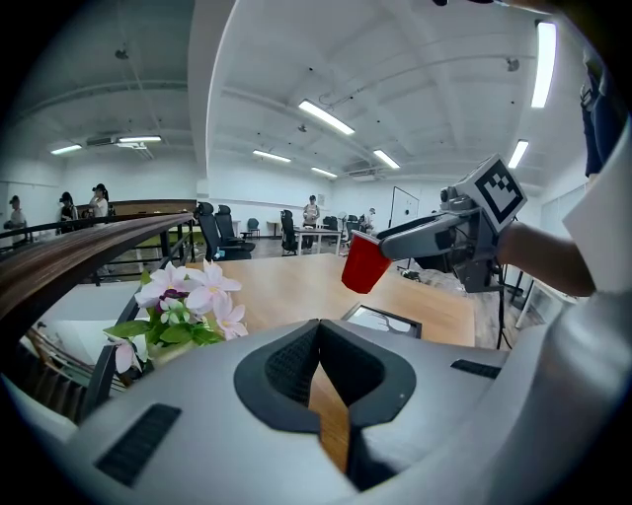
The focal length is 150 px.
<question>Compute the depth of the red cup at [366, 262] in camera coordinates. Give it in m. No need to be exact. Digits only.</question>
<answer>0.19</answer>
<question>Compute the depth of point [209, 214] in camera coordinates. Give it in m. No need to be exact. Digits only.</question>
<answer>1.70</answer>
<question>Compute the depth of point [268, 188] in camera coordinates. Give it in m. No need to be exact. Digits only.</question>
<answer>5.42</answer>
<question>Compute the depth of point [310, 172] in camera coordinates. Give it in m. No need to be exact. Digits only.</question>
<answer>6.13</answer>
